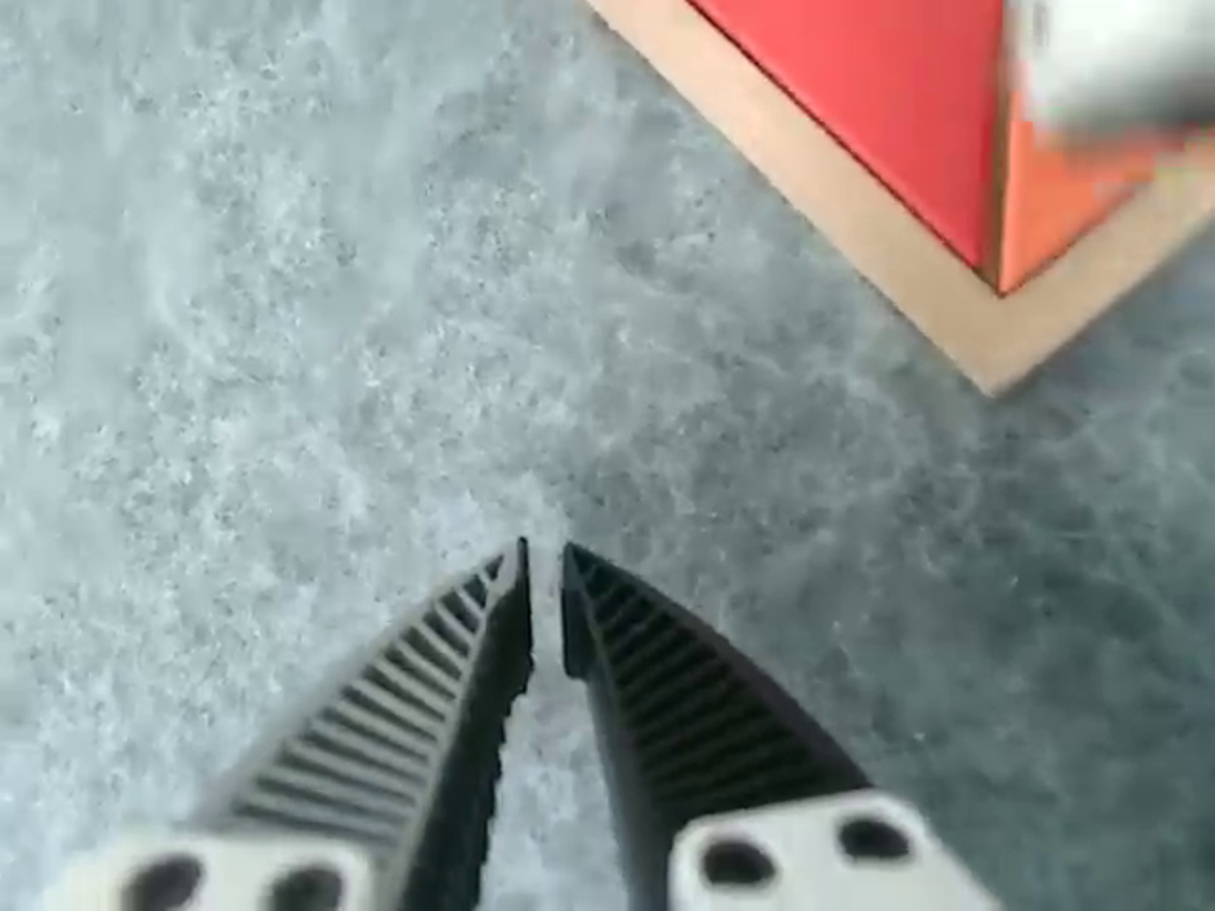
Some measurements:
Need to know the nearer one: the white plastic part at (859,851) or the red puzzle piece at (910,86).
the white plastic part
